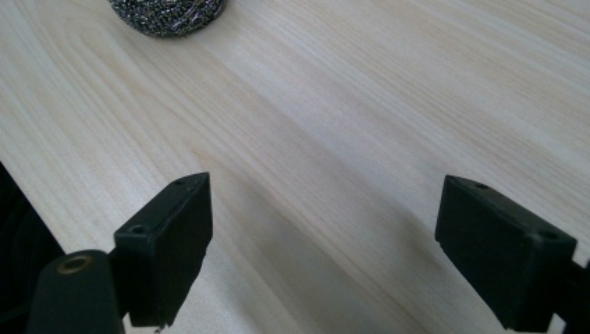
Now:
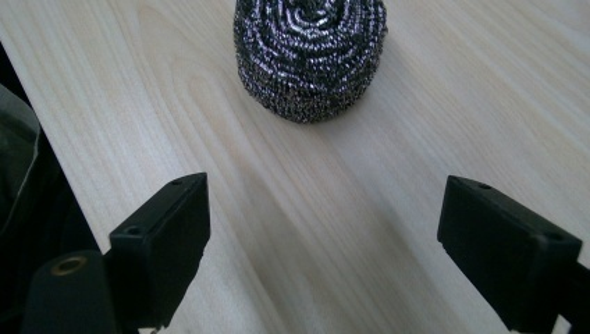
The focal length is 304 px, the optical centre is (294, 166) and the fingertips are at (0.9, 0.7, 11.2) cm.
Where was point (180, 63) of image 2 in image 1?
[72, 21]
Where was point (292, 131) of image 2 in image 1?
[172, 48]
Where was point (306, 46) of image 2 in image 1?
out of view
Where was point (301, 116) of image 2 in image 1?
[170, 29]
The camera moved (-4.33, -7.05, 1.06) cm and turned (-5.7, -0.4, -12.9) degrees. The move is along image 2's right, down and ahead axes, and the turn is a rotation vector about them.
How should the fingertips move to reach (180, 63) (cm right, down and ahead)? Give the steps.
Same point in image 1: (72, 21)
Lens distortion: small
Without the rotation = (72, 21) rotated by (5.7, 0.4, 12.9) degrees = (105, -67)
Parallax in y = -67 - 63 = -130 px
Pixels from centre = -67 - 166 = -233 px
Depth = (focal length * move down - pixels from centre * move ahead) / parallax = (304 * (-7.05) - (-233) * 1.06) / (-130) = (-2143.2 - (-246.98)) / (-130) = -1896.22 / (-130) = 14.6 cm
Right of the camera = (x - centre x) * depth / focal length = (180 - 294) * 14.6 / 304 = -5.5 cm
Down from the camera = (y - centre y) * depth / focal length = (63 - 166) * 14.6 / 304 = -4.9 cm
Offset = (right, down, depth) - fingertips = (-5.5, -4.9, 14.6) - (0.9, 0.7, 11.2) = (-6.4, -5.6, 3.4) cm
Is that point where the fingertips would close? no
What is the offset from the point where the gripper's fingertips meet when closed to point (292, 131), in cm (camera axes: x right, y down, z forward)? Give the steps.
Same point in image 1: (172, 48)
Lens distortion: small
Without the rotation = (172, 48) rotated by (5.7, 0.4, 12.9) degrees = (203, -13)
Parallax in y = -13 - 131 = -144 px
Pixels from centre = -13 - 166 = -179 px
Depth = (focal length * move down - pixels from centre * move ahead) / parallax = (304 * (-7.05) - (-179) * 1.06) / (-144) = (-2143.2 - (-189.74)) / (-144) = -1953.46 / (-144) = 13.6 cm
Right of the camera = (x - centre x) * depth / focal length = (292 - 294) * 13.6 / 304 = -0.1 cm
Down from the camera = (y - centre y) * depth / focal length = (131 - 166) * 13.6 / 304 = -1.6 cm
Offset = (right, down, depth) - fingertips = (-0.1, -1.6, 13.6) - (0.9, 0.7, 11.2) = (-1.0, -2.3, 2.4) cm
Is that point where the fingertips would close? no
